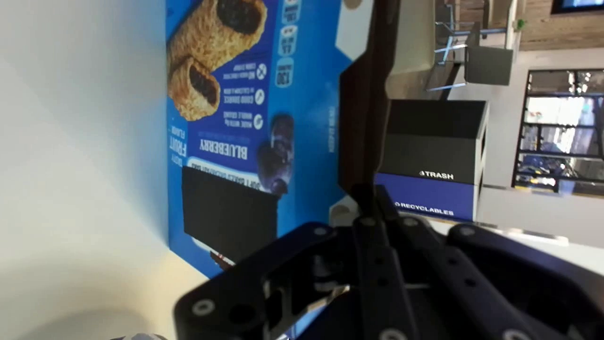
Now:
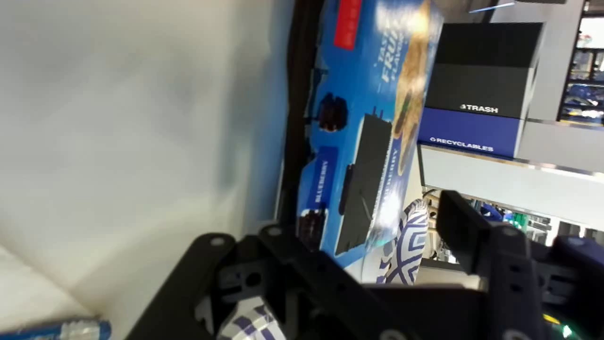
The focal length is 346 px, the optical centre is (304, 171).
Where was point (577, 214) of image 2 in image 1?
hidden
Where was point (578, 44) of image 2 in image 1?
[528, 120]
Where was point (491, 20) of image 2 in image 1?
[448, 97]
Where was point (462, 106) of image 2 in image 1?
[421, 172]
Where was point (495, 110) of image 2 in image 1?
[451, 177]
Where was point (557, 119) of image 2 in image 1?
[512, 185]
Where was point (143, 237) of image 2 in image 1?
[12, 265]
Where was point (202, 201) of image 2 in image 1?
[78, 238]
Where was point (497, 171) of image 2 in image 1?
hidden
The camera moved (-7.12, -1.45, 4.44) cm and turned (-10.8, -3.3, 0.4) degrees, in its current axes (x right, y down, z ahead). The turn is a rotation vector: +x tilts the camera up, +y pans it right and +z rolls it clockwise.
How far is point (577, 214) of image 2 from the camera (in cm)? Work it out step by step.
In image 1: hidden, so can't triangulate
Depth ~ 258.3 cm
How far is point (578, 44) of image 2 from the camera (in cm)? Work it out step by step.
In image 1: (528, 120)
Lens distortion: small
Corrected for the turn = (528, 120) rotated by (10.8, 3.3, -0.4) degrees = (569, 45)
Shift in x = 569 - 578 = -9 px, too small to triangulate
Depth ~ 276.5 cm
